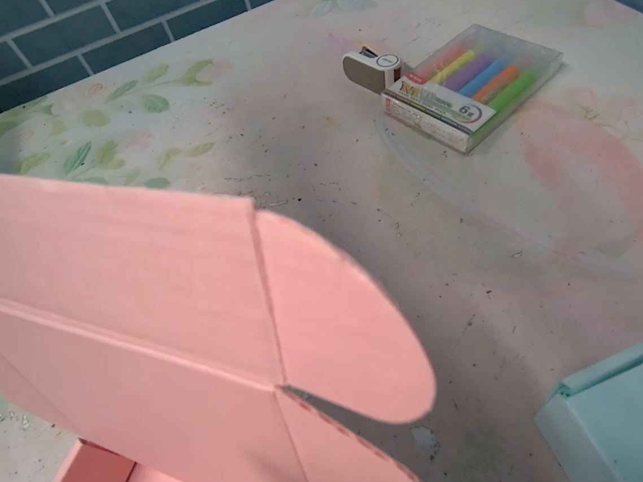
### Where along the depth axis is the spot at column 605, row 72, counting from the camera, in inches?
Maybe 14.4 in.

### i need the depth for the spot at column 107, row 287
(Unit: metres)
Looks like 0.093 m.

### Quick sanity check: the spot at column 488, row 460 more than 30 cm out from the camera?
No.

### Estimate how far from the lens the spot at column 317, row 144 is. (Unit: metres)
Depth: 0.383 m.

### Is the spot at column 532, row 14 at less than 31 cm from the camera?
No.

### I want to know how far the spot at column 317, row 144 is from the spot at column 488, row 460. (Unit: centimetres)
approx 29.0 cm

